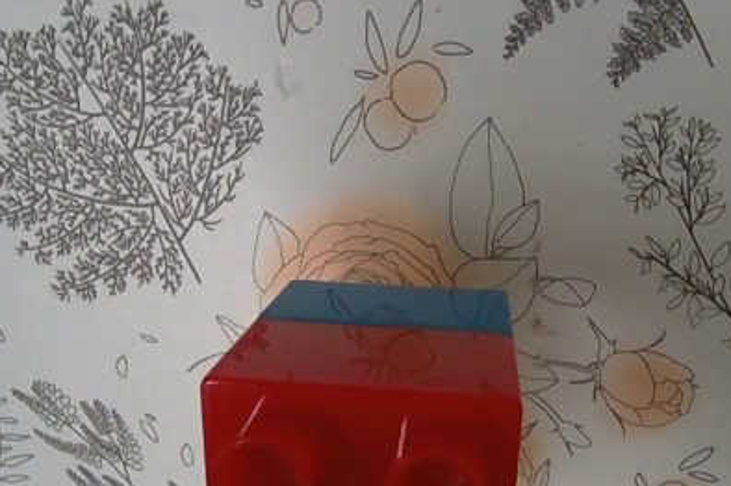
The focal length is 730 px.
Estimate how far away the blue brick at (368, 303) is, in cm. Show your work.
Actual size ≈ 3.2 cm
Edge pixels: (276, 298), (509, 312)
Size in the image = √((509 - 276)² + (312 - 298)²) = 233 px
Depth = focal length × actual size / size in the image = 730 × 3.2 / 233 = 10.0 cm
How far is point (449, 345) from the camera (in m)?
0.087
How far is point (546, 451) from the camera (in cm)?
15.1
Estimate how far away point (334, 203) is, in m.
0.142
